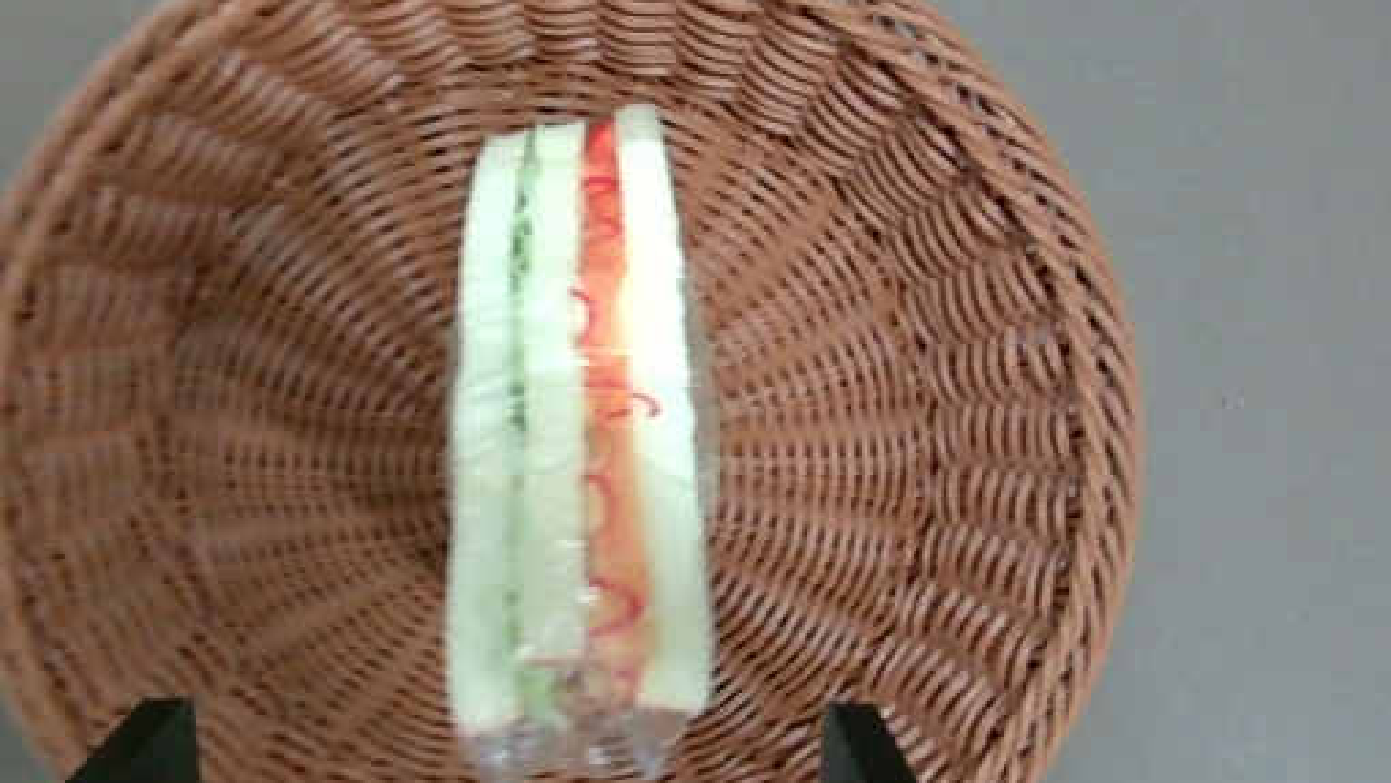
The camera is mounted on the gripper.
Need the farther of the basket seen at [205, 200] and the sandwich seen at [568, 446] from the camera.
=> The farther one is the basket.
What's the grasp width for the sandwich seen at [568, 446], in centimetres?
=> Probably around 5.2 centimetres.
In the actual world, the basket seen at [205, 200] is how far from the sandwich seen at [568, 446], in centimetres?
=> approx 13.3 centimetres
